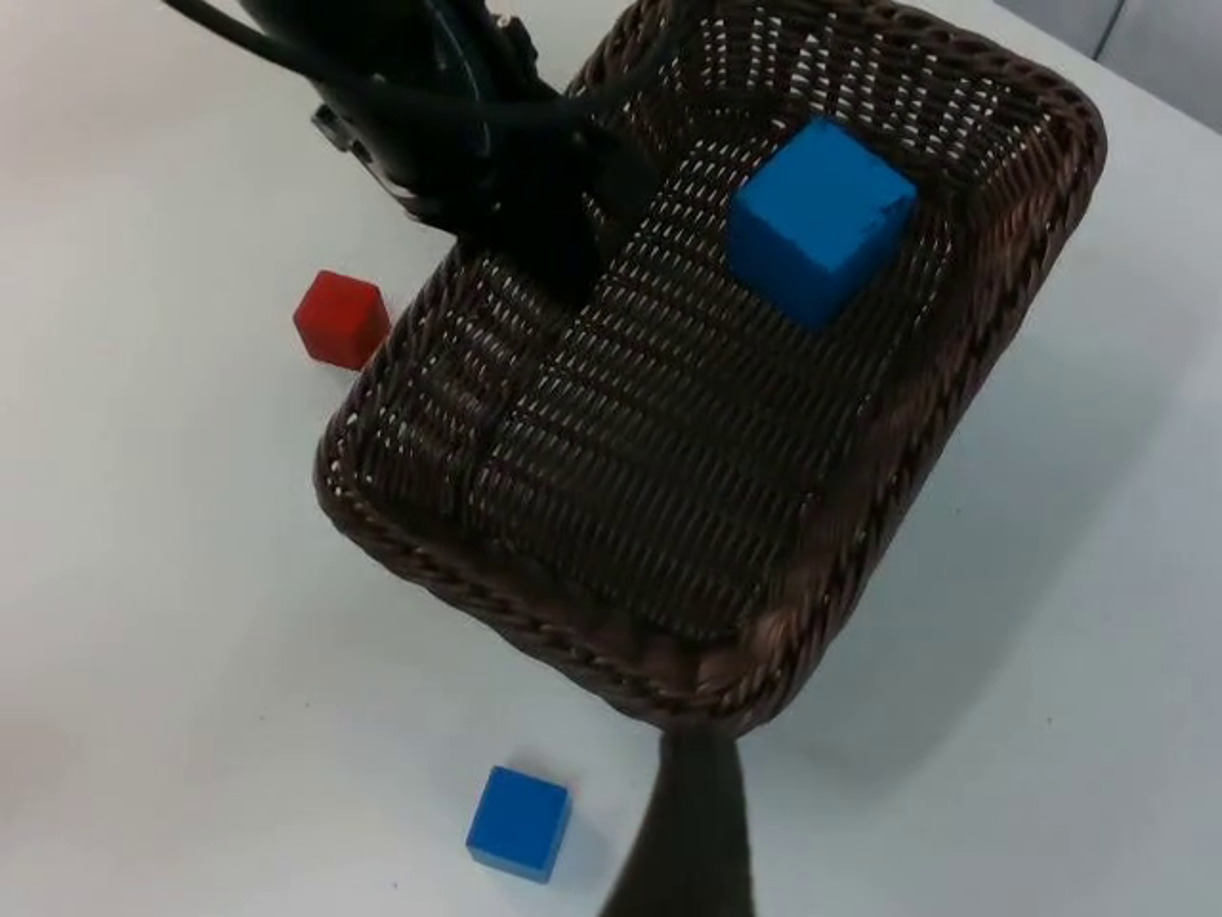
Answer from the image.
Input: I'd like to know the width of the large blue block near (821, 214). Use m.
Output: 0.073
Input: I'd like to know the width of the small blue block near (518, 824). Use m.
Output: 0.032
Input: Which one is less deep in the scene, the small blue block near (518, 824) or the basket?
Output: small blue block
